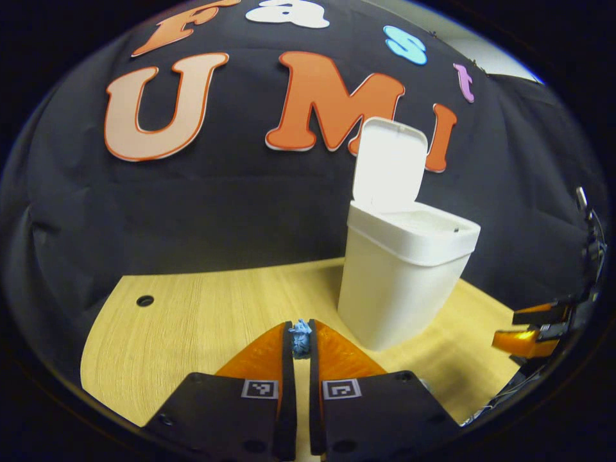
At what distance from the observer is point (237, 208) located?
1.522 feet

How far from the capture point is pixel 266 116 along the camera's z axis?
0.375 meters

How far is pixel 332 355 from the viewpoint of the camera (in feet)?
0.285

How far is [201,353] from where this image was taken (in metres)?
0.298

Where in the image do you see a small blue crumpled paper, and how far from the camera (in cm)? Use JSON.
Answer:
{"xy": [299, 335], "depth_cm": 11.5}

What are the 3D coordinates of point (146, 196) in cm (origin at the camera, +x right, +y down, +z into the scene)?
(-37.3, -9.5, 36.4)

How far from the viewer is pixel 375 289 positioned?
0.312m

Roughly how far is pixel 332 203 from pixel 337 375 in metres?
0.497

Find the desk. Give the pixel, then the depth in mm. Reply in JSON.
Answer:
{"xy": [177, 321], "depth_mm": 365}

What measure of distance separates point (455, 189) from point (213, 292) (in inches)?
37.97

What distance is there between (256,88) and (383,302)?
53.2 centimetres

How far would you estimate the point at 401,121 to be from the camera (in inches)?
18.51

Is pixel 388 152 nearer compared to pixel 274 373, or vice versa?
pixel 274 373

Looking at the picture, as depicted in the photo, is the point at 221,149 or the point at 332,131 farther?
the point at 332,131

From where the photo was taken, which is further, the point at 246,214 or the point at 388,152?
the point at 246,214

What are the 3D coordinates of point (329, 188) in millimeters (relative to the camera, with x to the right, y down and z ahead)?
(55, -124, 513)

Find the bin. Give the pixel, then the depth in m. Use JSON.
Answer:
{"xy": [398, 282], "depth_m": 0.262}

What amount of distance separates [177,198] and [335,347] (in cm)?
46.4

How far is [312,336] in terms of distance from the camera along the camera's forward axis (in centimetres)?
11.0

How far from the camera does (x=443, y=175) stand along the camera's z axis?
2.033ft
